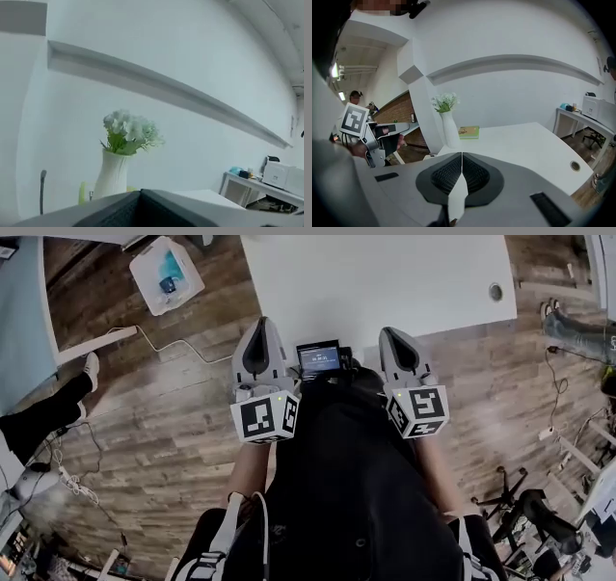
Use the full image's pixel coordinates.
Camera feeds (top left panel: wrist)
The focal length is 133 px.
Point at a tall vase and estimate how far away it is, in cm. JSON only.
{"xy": [112, 172], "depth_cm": 29.4}
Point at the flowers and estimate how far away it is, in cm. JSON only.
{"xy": [130, 130], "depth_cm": 26.8}
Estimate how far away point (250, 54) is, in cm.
138.0
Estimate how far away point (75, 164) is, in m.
0.888
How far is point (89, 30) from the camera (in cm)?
72.5
